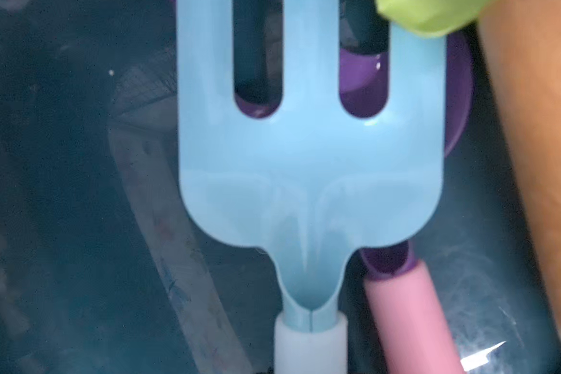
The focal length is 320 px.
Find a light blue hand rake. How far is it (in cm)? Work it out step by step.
Pixel: (311, 183)
Opposite edges: (179, 122), (443, 115)
Size in the image = sqrt((443 - 179)^2 + (122 - 115)^2) = 264 px
True size ≈ 6.4 cm
Distance from the camera = focal length * true size / size in the image = 320 * 6.4 / 264 = 7.8 cm
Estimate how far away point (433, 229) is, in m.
0.096
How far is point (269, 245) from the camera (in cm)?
8.0
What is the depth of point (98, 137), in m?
0.102
